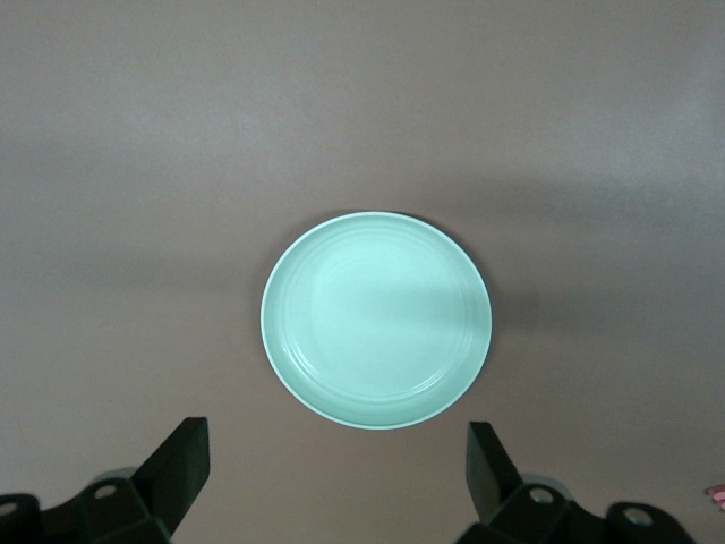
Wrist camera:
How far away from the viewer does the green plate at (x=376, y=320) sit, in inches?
15.7in
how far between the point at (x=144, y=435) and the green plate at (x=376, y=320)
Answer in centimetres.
27.6cm
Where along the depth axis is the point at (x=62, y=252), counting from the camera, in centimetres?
40.6cm
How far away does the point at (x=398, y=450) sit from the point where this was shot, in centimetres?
44.0cm
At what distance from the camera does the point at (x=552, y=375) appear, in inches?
16.2in
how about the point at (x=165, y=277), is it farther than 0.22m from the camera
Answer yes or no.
Yes
